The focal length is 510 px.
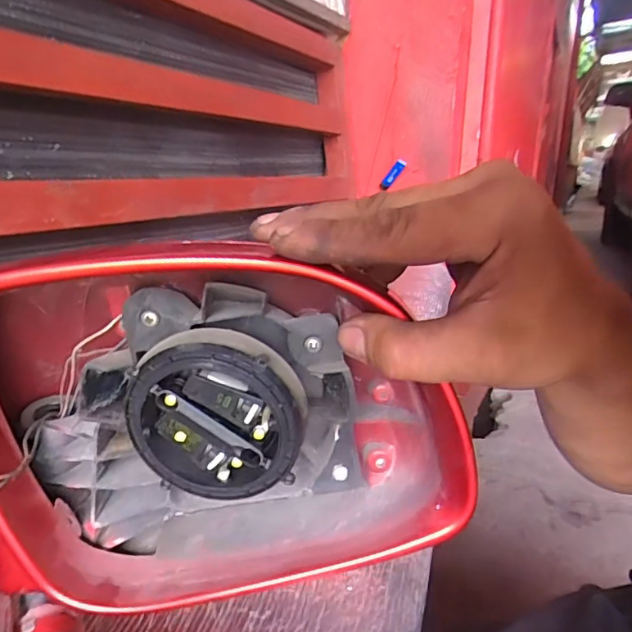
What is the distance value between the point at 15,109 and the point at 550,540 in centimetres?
110.9

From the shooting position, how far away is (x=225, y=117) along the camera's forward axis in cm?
79.0

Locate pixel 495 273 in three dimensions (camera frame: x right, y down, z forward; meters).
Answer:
(0.065, -0.016, 0.184)

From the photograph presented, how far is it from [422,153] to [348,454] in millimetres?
1061

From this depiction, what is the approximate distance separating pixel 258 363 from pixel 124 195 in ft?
1.543

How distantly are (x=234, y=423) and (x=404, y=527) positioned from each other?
9.5 cm

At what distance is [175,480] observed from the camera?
24.5 cm

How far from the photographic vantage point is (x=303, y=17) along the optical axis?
1015mm

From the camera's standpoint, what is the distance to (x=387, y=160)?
3.837 ft

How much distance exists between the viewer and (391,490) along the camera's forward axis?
10.42 inches

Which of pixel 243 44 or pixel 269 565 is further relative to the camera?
pixel 243 44

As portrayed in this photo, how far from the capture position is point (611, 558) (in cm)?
96.5

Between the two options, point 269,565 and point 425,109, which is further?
point 425,109

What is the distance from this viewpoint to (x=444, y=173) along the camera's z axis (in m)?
1.271

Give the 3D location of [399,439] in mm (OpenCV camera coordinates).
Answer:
(44, 65, 269)

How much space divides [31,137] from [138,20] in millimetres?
241

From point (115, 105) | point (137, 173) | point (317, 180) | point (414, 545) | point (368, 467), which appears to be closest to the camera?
point (414, 545)

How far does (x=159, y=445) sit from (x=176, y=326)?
2.25 inches

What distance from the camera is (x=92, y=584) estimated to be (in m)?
0.248

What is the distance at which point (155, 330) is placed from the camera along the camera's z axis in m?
0.240

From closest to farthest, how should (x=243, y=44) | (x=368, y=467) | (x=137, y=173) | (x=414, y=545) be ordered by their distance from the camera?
(x=414, y=545), (x=368, y=467), (x=137, y=173), (x=243, y=44)

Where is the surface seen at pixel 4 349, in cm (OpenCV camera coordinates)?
(-18.0, 1.9, 29.4)

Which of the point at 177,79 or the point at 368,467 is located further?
the point at 177,79
